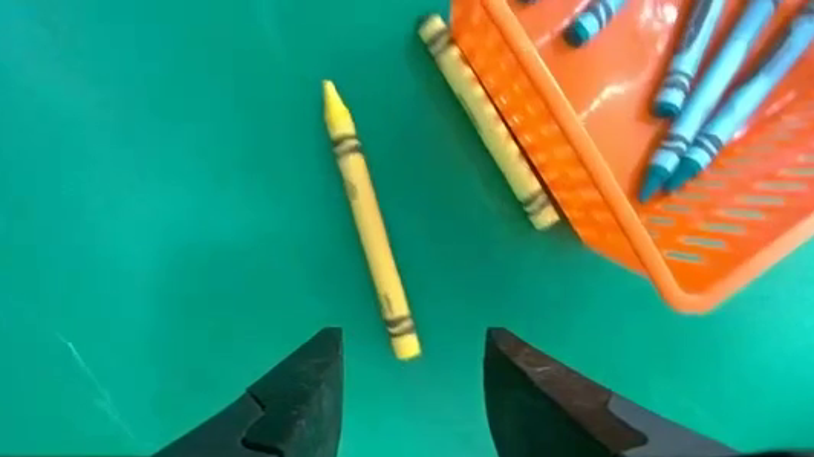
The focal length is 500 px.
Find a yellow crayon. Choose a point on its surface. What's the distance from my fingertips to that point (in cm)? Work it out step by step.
Where the fingertips would meet: at (423, 356), depth: about 10.9 cm
Yellow crayon: at (401, 329), depth: about 16.1 cm
Forward = object depth - fingertip depth = 16.1 - 10.9 = 5.2 cm
Right of the fingertips: about -0.2 cm
Down from the fingertips: about 0.0 cm
Straight-line distance = sqrt(forward^2 + right^2 + down^2) = sqrt(5.2^2 + (-0.2)^2 + 0.0^2) = 5.2 cm
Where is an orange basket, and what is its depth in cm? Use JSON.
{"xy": [710, 234], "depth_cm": 13.7}
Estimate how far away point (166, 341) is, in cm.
16.2
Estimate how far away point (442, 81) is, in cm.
16.6
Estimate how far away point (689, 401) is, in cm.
18.1
